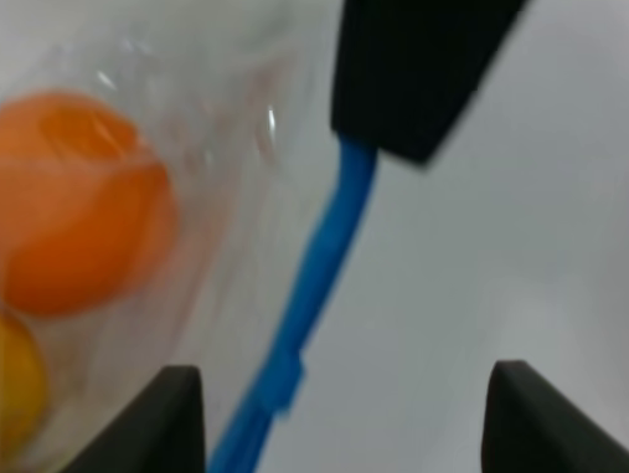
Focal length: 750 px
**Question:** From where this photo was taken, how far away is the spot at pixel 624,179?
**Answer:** 0.245 m

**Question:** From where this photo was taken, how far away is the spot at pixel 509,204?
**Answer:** 0.257 m

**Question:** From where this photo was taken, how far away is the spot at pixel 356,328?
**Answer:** 0.259 m

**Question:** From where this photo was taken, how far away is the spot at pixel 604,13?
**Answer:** 0.271 m

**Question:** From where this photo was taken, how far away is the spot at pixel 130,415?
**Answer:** 0.103 m

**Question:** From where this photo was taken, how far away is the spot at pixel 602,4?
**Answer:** 0.272 m

